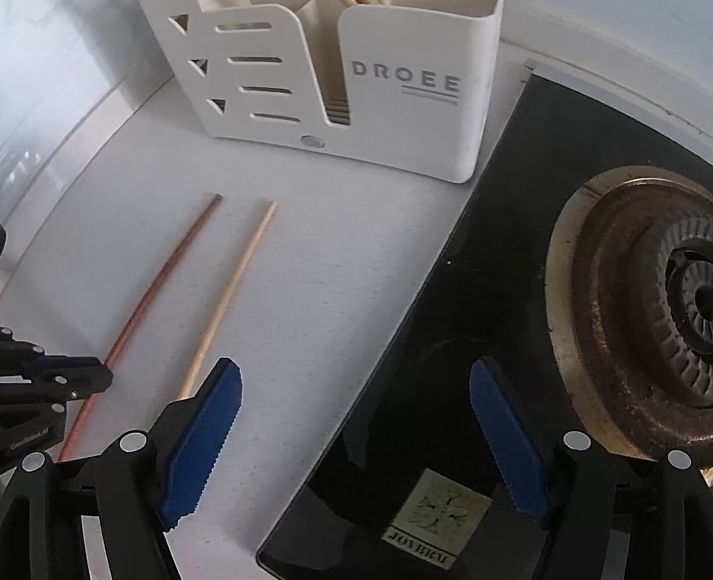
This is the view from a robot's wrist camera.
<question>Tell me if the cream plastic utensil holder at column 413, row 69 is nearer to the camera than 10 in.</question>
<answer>yes</answer>
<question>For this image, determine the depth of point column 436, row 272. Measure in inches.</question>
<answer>8.0 in</answer>
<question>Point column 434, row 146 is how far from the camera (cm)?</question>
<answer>20.3 cm</answer>
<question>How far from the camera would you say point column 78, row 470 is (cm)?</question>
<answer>6.7 cm</answer>
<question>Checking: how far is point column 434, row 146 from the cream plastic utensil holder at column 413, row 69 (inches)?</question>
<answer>2.1 in</answer>
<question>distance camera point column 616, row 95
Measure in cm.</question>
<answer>24.9 cm</answer>
